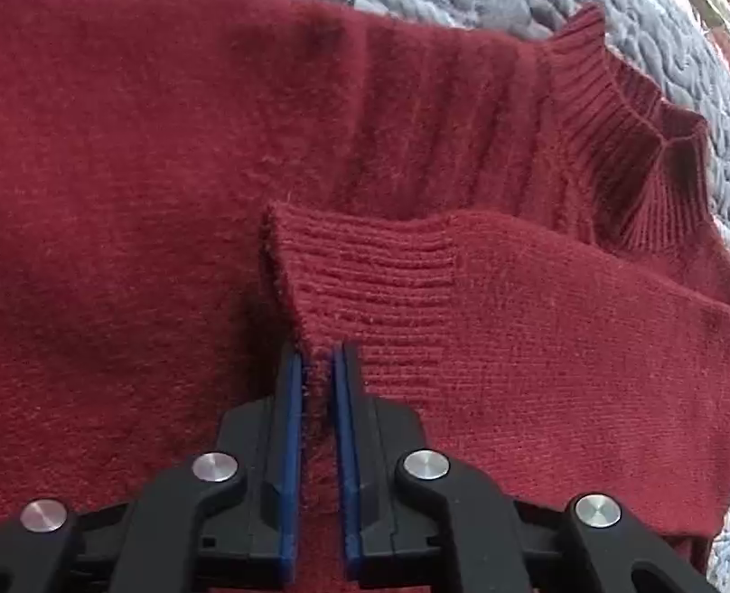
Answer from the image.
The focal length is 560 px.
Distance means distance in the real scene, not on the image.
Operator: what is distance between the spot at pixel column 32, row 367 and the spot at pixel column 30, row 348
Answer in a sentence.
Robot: Between the spot at pixel column 32, row 367 and the spot at pixel column 30, row 348, the distance is 0.4 cm.
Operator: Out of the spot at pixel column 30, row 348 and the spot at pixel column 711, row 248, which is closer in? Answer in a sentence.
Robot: Comparing the spot at pixel column 30, row 348 and the spot at pixel column 711, row 248, the smaller distance from the camera belongs to the spot at pixel column 30, row 348.
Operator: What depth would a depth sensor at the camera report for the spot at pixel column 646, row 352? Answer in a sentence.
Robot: Looking through the camera, the spot at pixel column 646, row 352 is about 27.0 cm away.
